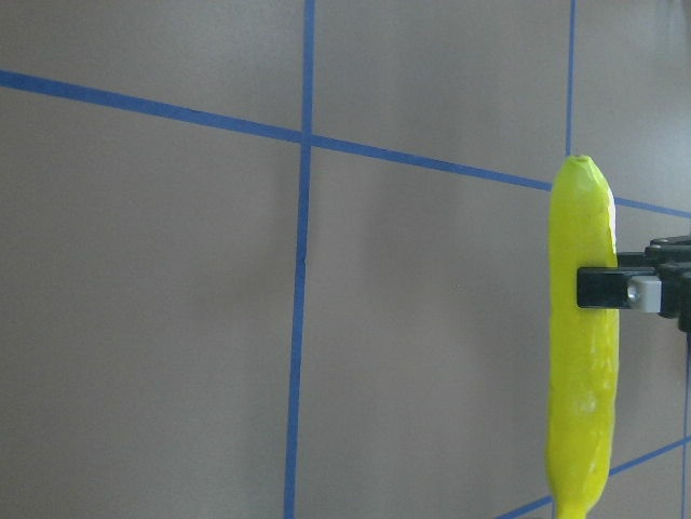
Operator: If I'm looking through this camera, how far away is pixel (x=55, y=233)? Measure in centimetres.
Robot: about 31.8 cm
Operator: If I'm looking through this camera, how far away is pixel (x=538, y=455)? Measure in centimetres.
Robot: about 61.9 cm
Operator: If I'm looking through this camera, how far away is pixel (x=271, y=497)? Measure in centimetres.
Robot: about 40.9 cm
